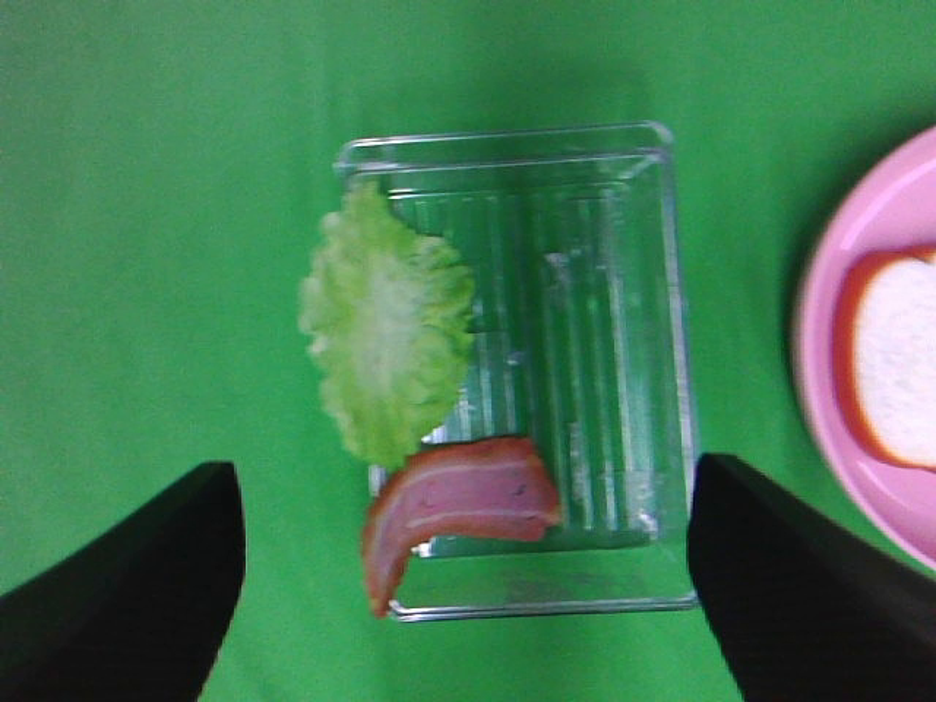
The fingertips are 220 mm off the table.
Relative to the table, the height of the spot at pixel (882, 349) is 27 mm.
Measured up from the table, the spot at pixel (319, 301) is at 85 mm.
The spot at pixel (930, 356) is 28 mm above the table.
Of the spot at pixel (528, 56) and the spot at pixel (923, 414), the spot at pixel (528, 56) is lower.
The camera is 339 mm above the table.
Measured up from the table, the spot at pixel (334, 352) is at 83 mm.
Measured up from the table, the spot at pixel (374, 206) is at 32 mm.
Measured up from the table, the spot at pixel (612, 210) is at 0 mm.
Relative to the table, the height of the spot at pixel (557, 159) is 20 mm.
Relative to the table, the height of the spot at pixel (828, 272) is 22 mm.
